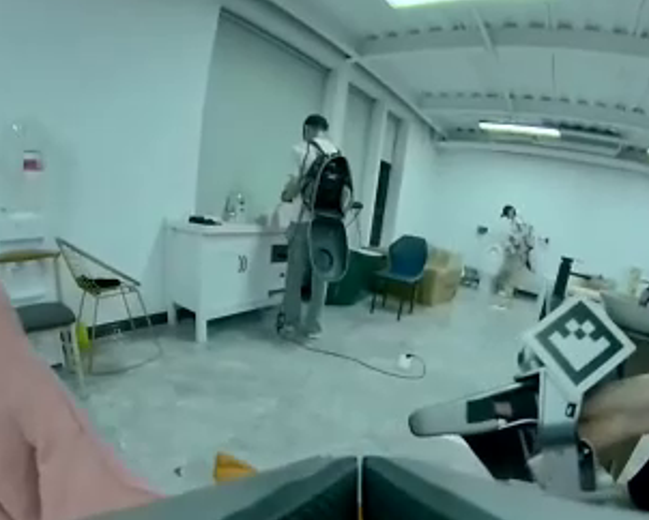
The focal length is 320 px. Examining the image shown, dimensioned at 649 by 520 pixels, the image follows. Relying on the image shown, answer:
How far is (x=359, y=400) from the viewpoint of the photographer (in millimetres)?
1595

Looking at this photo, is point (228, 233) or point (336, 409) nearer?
point (336, 409)

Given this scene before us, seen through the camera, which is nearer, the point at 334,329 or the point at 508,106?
the point at 334,329

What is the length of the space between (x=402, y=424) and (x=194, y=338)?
1.489 metres

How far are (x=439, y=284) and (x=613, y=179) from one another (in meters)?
3.215

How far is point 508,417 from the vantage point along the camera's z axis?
218 mm

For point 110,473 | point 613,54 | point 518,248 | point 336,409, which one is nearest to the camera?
point 110,473

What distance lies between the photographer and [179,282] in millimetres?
2191

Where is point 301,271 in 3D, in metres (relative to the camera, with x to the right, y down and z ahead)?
(-0.165, 0.084, 2.343)

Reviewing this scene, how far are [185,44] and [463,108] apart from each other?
3558 mm

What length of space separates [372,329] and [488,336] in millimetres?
1174

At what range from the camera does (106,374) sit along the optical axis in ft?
5.013

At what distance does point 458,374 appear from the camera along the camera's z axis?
77.00 inches

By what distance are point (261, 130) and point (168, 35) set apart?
1.111 meters

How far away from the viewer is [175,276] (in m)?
2.222

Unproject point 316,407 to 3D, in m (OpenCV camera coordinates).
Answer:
(-0.046, 0.731, 1.501)

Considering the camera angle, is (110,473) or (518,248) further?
(518,248)

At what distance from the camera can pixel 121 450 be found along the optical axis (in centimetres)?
103.9

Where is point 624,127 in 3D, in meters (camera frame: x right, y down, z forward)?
(3.516, -1.717, 2.856)

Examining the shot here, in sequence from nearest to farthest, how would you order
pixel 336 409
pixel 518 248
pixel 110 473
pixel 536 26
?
pixel 110 473 < pixel 336 409 < pixel 536 26 < pixel 518 248

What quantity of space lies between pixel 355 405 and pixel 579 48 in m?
3.205

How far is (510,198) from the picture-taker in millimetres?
4589

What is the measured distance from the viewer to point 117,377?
1.536 m
